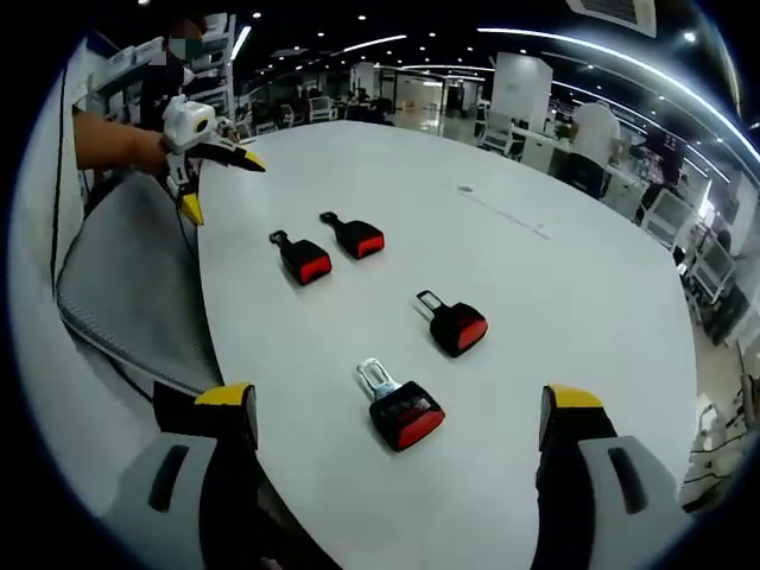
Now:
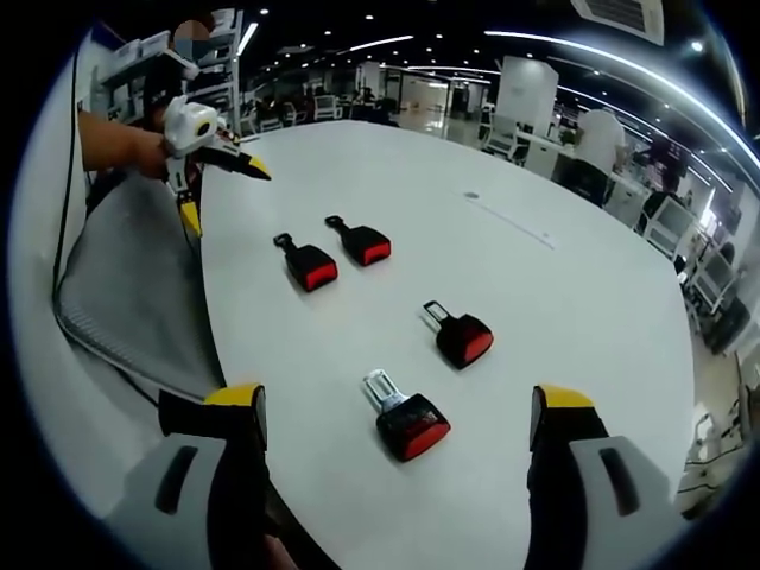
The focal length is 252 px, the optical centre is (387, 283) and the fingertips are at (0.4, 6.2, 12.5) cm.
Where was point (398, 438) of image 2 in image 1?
[391, 427]
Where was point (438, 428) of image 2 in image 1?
[432, 415]
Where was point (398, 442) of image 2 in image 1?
[392, 431]
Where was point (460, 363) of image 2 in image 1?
[453, 351]
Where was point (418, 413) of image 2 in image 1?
[411, 401]
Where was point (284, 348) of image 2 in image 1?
[278, 340]
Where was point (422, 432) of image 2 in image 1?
[415, 420]
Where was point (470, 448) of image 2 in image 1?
[466, 435]
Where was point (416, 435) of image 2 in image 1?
[409, 423]
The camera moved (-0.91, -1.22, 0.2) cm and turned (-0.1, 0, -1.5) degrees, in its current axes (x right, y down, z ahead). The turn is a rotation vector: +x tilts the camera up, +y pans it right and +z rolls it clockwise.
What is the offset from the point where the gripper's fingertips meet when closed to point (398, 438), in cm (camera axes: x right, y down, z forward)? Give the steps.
In image 1: (391, 427)
Lens distortion: too large to triangulate
Estimated depth ≈ 17.4 cm
Right of the camera ≈ 0.9 cm
Down from the camera ≈ 12.4 cm
Offset = (right, down, depth) - fingertips = (0.9, 12.4, 17.4) - (0.4, 6.2, 12.5) = (0.5, 6.2, 4.9) cm
If I closed now, would that point be between the fingertips? no
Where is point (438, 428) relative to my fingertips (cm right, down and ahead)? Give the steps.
In image 1: (432, 415)
Lens distortion: too large to triangulate
Estimated depth ≈ 18.4 cm
Right of the camera ≈ 4.3 cm
Down from the camera ≈ 12.2 cm
Offset = (right, down, depth) - fingertips = (4.3, 12.2, 18.4) - (0.4, 6.2, 12.5) = (3.9, 6.0, 5.9) cm
If I closed now, would that point be between the fingertips? no
